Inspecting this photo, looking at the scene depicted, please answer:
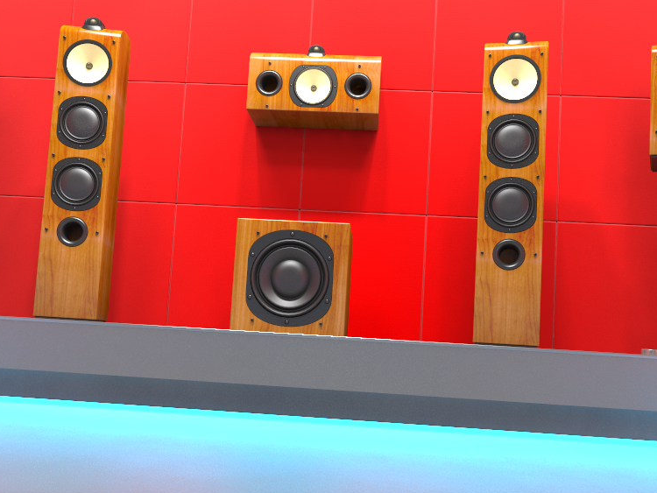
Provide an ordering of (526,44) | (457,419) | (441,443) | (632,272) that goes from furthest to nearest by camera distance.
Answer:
(632,272) > (526,44) > (457,419) > (441,443)

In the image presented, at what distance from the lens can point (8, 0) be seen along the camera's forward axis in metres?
3.26

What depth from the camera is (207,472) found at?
132 centimetres

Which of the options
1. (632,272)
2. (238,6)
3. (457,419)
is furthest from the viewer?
(238,6)

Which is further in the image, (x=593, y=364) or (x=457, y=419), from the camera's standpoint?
(x=457, y=419)

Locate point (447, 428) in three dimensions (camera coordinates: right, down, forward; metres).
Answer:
(0.35, 0.54, 2.31)

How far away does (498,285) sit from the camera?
2.49 m

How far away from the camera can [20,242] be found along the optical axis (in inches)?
123

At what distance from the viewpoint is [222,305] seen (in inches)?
120

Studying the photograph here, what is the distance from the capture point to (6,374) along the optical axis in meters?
2.47

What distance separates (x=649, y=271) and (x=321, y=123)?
1.37 metres

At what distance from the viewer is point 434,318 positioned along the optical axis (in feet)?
9.85

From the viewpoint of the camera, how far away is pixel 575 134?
3.06m

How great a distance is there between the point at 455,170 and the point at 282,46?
862 mm

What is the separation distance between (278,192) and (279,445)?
1530 mm

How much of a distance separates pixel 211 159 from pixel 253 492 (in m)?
2.11

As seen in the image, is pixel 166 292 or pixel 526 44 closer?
pixel 526 44

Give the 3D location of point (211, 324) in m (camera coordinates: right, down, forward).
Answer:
(-0.46, 0.31, 3.05)

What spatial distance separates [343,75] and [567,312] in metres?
1.23

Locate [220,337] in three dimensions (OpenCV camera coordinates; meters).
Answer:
(-0.31, 0.26, 2.25)

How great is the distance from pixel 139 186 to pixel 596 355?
6.13ft

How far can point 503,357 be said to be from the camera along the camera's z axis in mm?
2195
